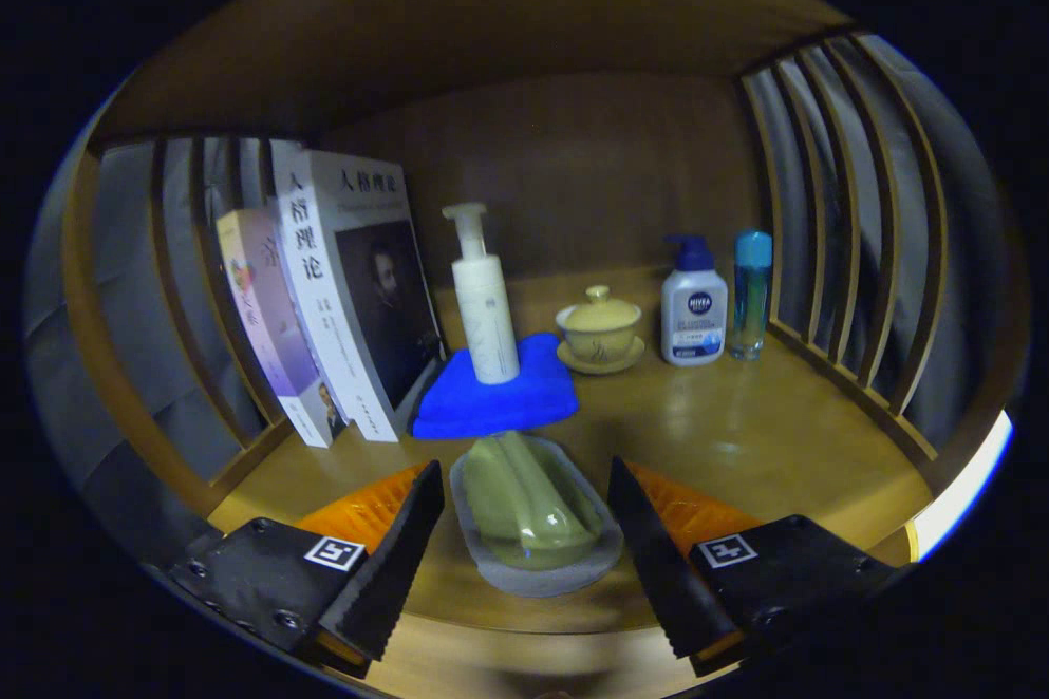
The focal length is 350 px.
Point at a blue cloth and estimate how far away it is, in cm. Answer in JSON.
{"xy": [468, 410], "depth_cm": 26.2}
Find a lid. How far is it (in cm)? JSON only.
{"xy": [604, 315], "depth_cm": 30.3}
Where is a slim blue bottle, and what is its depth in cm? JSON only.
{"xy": [755, 241], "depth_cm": 24.7}
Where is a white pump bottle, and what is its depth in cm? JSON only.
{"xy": [478, 275], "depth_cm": 28.0}
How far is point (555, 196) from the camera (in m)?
0.339
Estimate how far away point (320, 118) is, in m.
0.258
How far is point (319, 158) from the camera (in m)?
0.181
